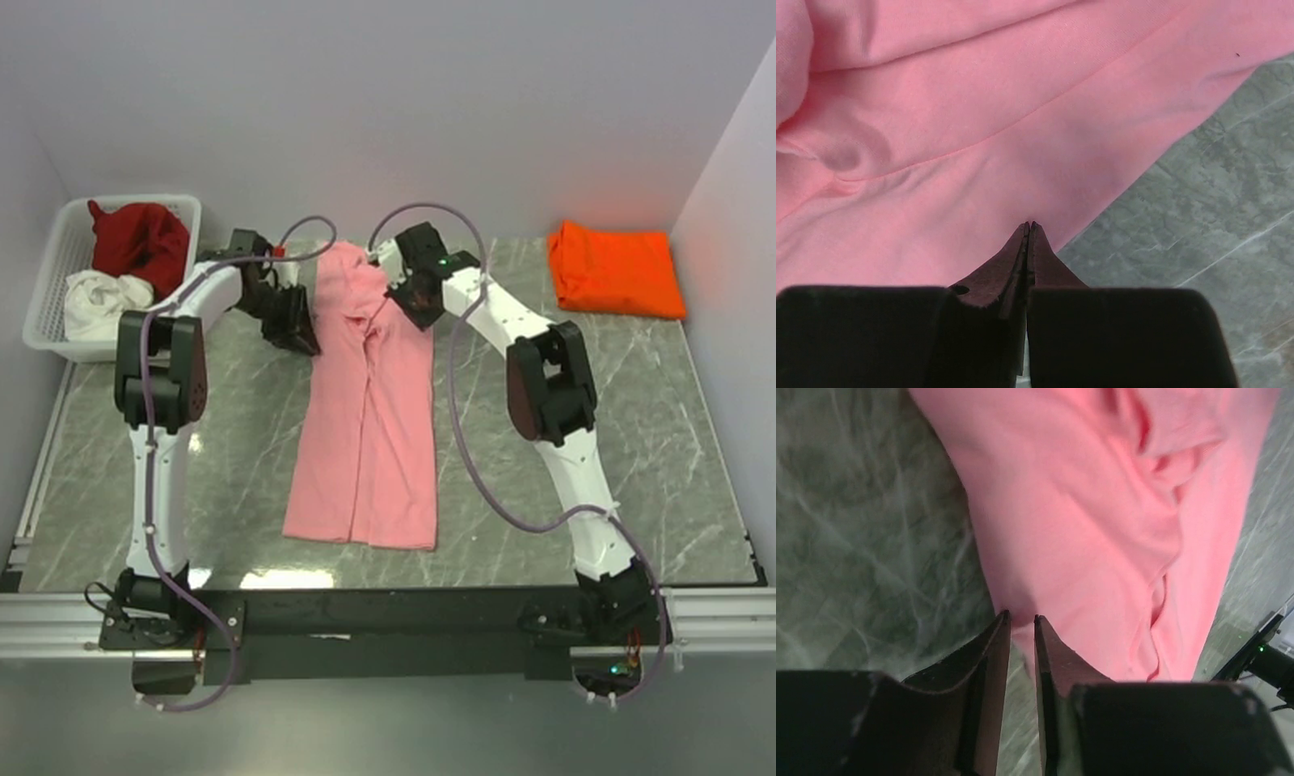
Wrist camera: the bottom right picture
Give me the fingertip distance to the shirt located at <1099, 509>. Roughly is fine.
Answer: Approx. 0.06 m
